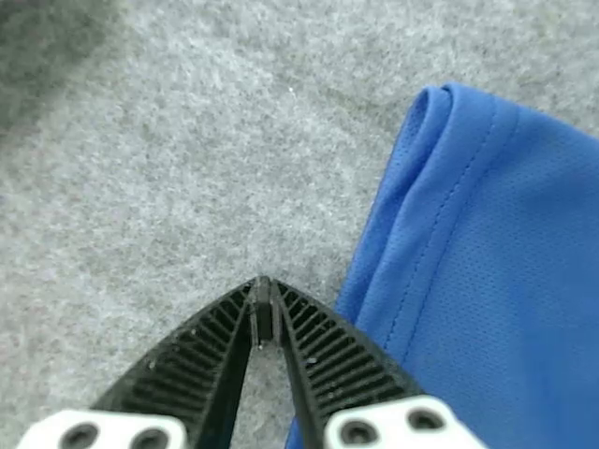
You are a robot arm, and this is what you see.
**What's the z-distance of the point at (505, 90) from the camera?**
120 mm

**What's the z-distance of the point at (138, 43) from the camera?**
120 mm

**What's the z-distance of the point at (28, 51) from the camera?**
121 mm

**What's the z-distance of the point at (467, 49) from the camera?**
120 mm

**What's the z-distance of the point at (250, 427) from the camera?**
130 mm

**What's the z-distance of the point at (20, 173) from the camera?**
124 mm

